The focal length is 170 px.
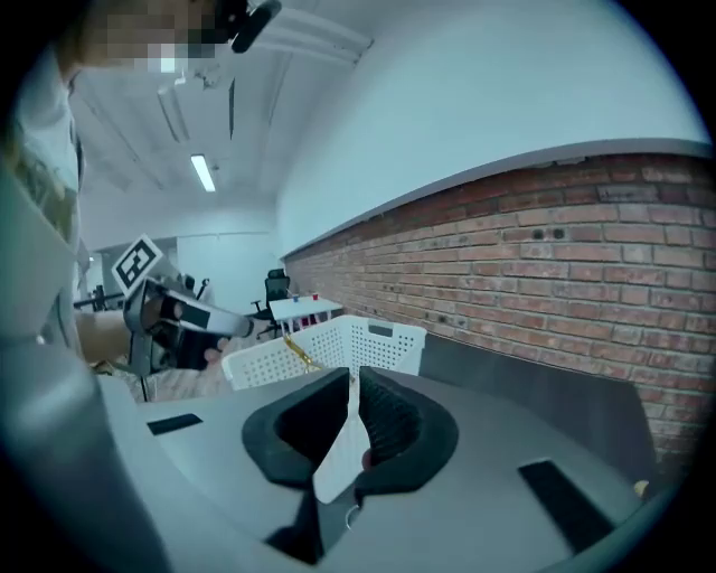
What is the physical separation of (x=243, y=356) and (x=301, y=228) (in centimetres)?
204.5

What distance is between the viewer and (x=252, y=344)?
241.6cm

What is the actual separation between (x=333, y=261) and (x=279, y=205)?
275.0 centimetres

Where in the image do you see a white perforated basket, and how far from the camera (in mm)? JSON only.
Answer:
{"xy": [335, 343], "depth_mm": 475}

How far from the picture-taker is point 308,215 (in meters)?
1.807

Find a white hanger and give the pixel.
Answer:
(339, 459)

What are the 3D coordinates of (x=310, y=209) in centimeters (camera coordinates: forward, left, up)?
(173.0, 47.8, 80.6)

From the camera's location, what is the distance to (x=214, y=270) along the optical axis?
326.2cm

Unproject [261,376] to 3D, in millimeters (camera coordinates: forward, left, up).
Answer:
(305, 196, -196)

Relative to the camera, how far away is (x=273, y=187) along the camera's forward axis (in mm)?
3462

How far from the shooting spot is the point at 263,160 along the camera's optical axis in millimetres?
2432

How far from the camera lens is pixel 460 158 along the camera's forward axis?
1.482 feet

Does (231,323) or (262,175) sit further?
(262,175)

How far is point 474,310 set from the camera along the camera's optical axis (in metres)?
0.610

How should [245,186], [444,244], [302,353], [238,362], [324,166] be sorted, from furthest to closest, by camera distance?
[245,186], [324,166], [444,244], [302,353], [238,362]

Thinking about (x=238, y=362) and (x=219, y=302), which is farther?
(x=219, y=302)

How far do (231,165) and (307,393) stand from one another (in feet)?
12.926

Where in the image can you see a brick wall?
(559, 259)

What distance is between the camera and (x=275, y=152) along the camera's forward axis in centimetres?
226.6

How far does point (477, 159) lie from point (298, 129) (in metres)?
2.553
